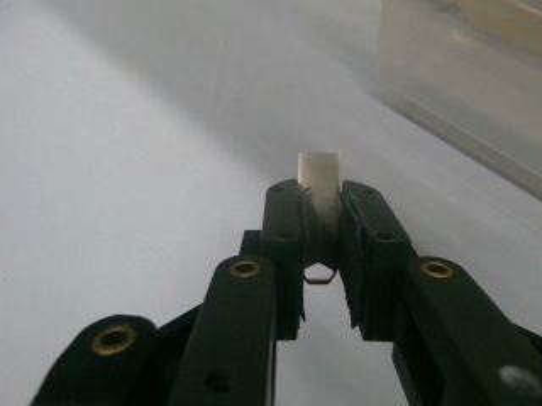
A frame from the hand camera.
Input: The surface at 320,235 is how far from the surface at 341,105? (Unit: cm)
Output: 11.4cm
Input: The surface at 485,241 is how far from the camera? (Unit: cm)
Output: 14.8cm
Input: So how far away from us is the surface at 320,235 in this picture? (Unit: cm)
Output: 9.4cm
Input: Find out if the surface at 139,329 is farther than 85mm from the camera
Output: No
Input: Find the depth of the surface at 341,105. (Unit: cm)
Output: 18.8cm
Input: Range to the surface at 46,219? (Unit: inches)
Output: 7.2in
